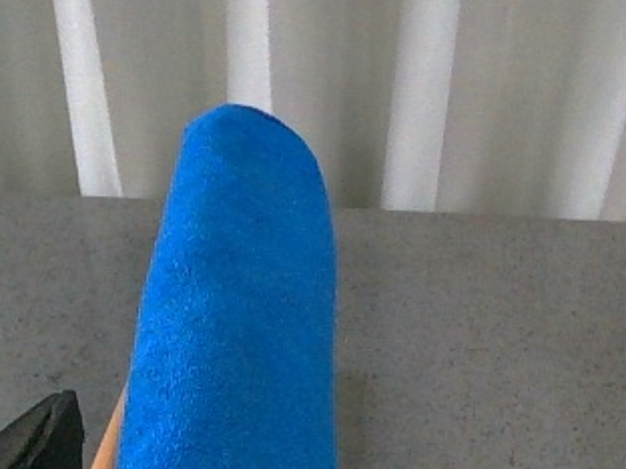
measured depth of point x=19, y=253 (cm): 66
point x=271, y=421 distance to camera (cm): 30
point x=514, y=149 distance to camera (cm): 71
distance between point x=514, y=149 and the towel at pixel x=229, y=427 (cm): 50
